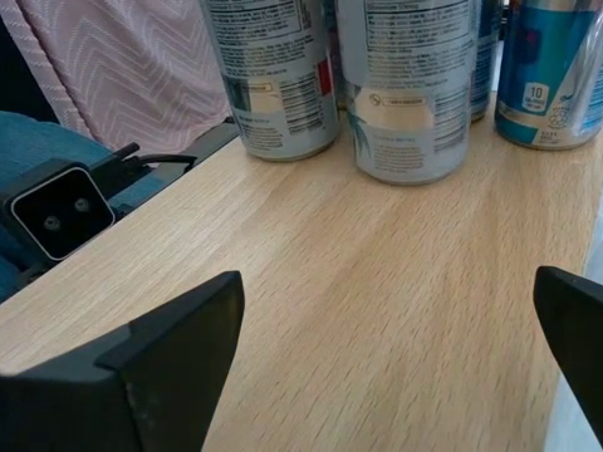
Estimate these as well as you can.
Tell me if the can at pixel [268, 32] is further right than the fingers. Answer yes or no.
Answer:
No
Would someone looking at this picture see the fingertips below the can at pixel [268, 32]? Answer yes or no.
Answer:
Yes.
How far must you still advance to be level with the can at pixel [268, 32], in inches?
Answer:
3.5 in forward.
